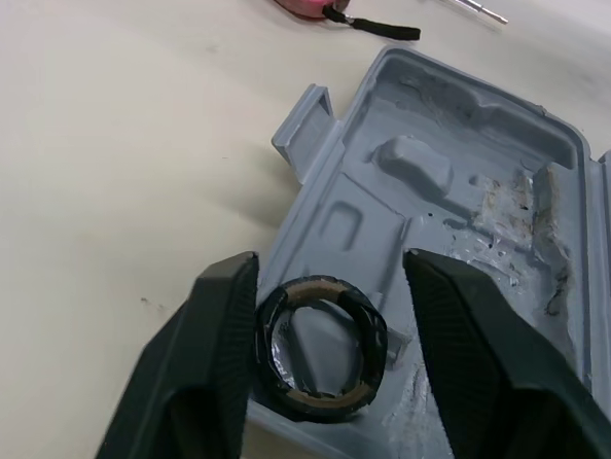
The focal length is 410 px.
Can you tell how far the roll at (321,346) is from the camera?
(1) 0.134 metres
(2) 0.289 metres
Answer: (1) 0.134 metres
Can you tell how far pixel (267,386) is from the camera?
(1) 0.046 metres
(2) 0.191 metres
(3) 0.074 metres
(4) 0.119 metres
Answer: (4) 0.119 metres
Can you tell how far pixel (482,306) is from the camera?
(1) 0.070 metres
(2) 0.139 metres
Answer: (1) 0.070 metres
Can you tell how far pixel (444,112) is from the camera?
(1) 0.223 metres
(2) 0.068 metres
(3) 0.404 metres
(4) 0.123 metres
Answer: (1) 0.223 metres
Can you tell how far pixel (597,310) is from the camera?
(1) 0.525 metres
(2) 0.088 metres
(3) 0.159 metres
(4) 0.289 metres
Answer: (3) 0.159 metres
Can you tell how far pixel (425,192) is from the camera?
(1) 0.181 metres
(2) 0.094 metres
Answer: (1) 0.181 metres
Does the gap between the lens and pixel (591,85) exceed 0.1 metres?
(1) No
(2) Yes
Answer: (2) Yes
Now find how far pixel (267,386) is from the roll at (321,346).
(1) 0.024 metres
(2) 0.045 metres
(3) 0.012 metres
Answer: (1) 0.024 metres
